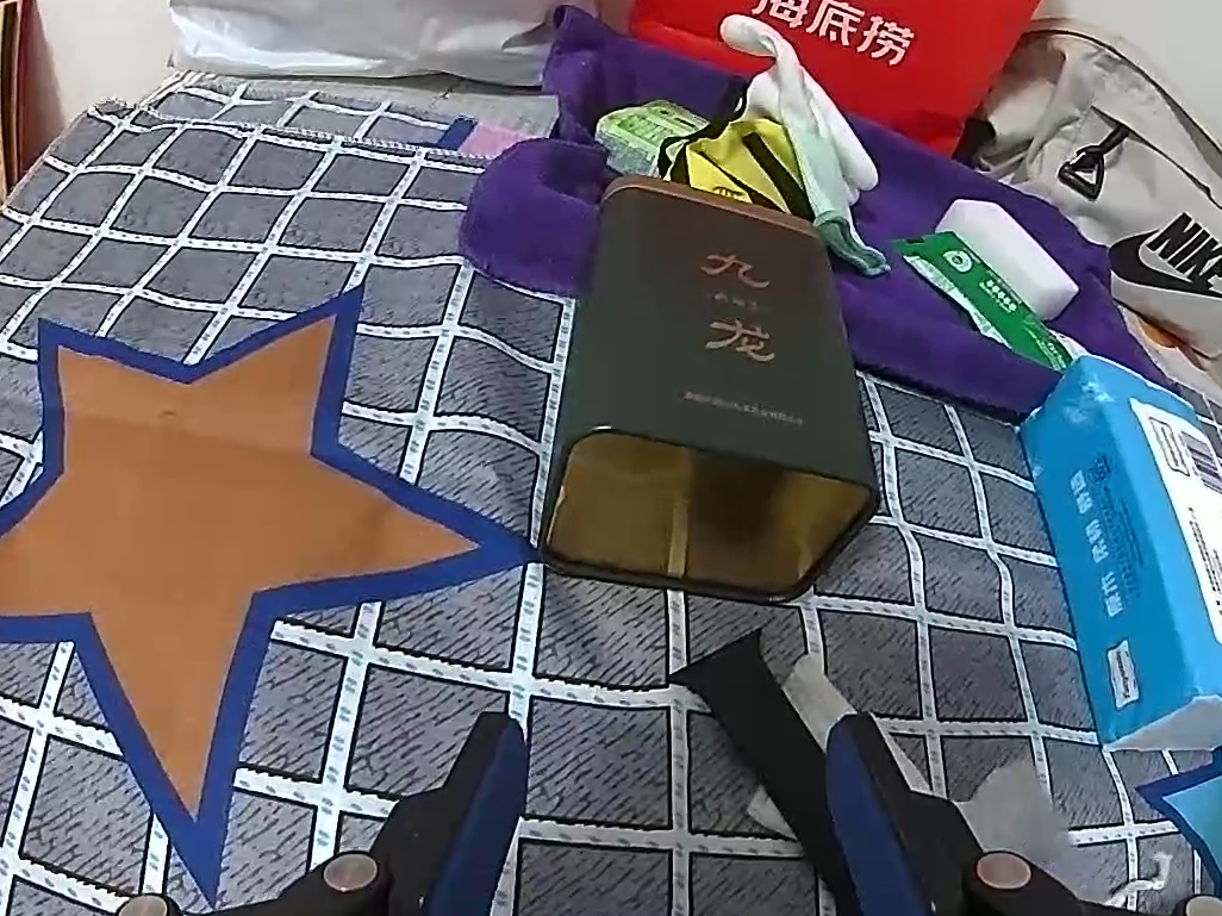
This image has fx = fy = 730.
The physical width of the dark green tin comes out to 0.078 m.
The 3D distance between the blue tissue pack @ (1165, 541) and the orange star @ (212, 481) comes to 0.314 m.
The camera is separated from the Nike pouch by 0.412 m.
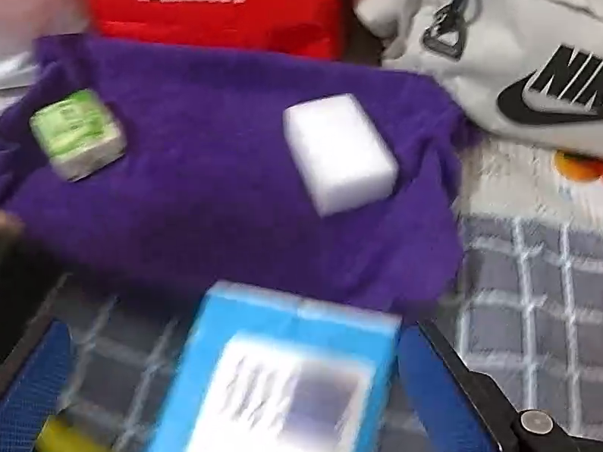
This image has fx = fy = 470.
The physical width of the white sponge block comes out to 0.060 m.
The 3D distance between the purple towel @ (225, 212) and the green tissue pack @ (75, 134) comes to 0.132 m.
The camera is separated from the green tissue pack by 0.338 m.
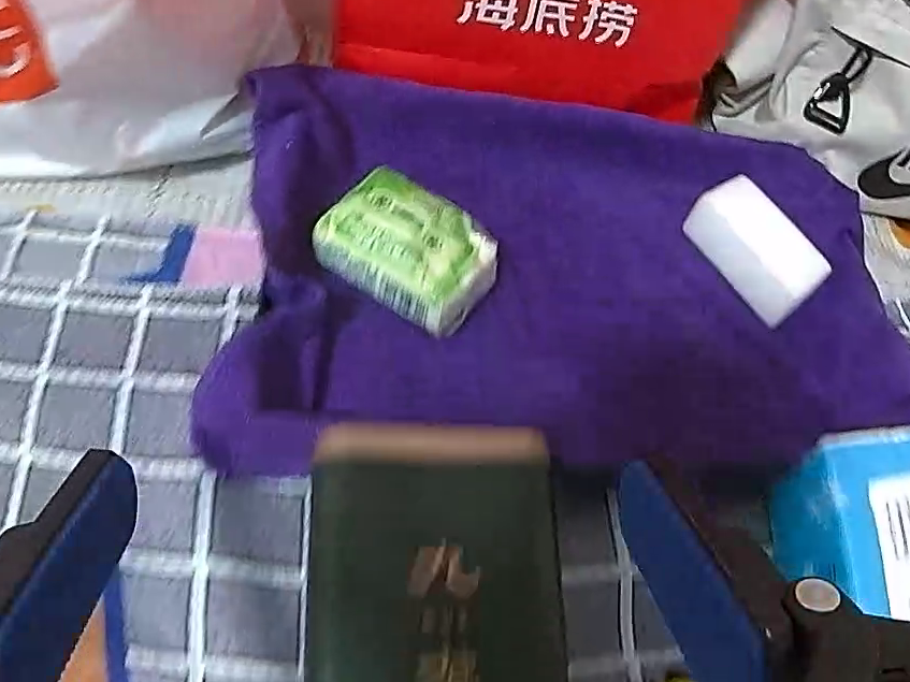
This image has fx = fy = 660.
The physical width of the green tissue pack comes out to 0.081 m.
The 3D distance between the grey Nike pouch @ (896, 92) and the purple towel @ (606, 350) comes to 0.276 m.
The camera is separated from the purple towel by 0.300 m.
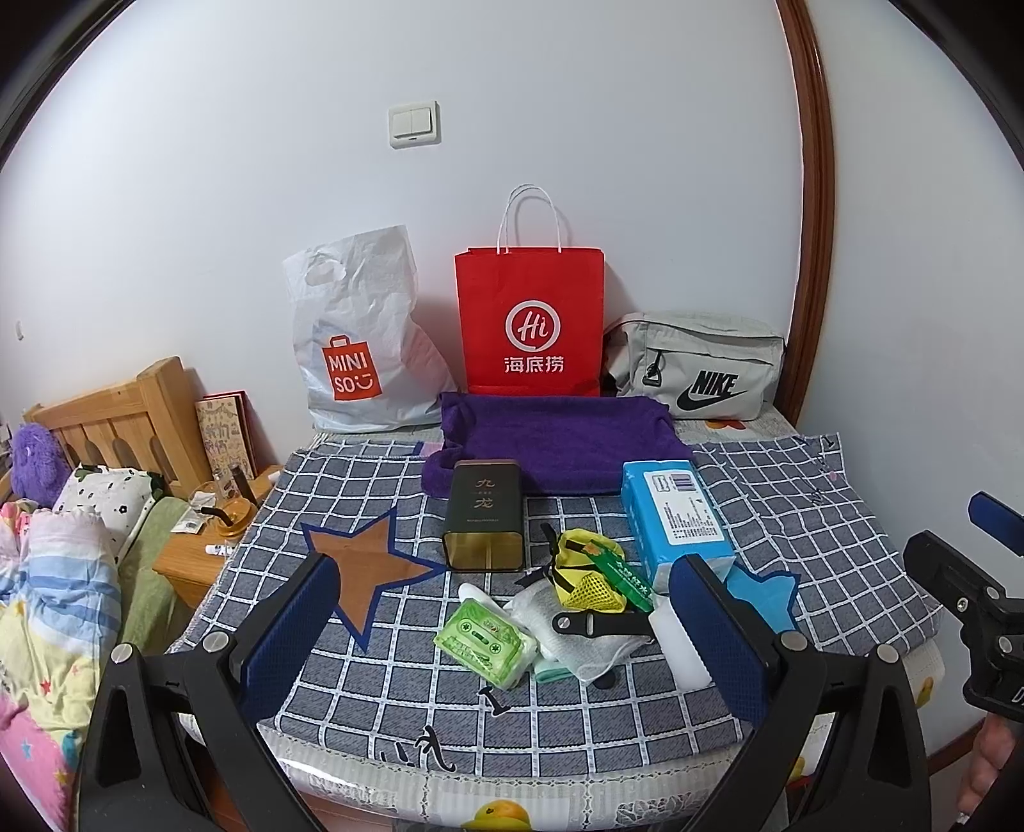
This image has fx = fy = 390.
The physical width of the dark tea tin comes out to 0.077 m.
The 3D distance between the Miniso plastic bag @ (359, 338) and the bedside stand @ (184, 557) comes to 0.607 m.
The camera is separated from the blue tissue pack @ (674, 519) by 0.375 m.
